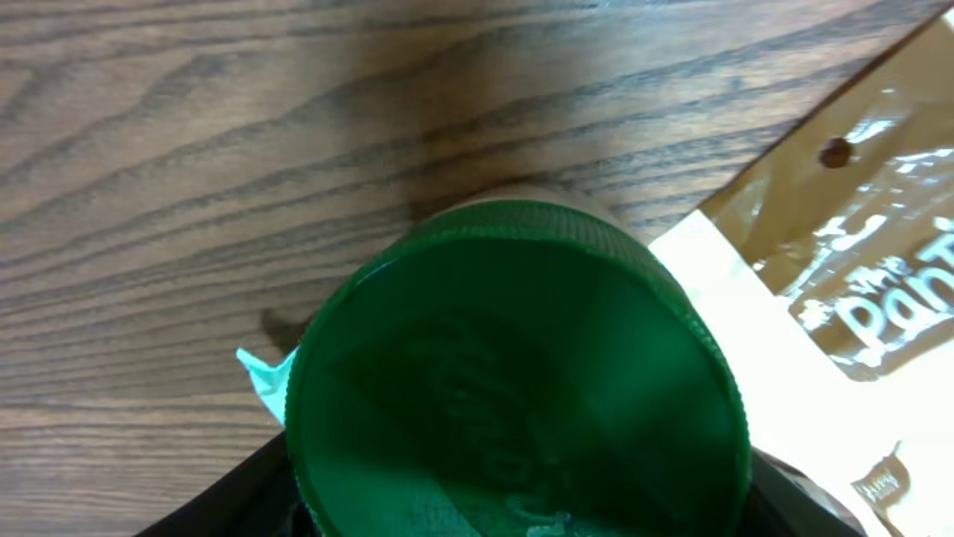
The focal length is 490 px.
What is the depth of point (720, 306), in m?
0.14
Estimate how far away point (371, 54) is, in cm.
13.0
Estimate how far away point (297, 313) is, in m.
0.17
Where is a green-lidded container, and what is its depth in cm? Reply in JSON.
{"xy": [515, 403], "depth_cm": 6.9}
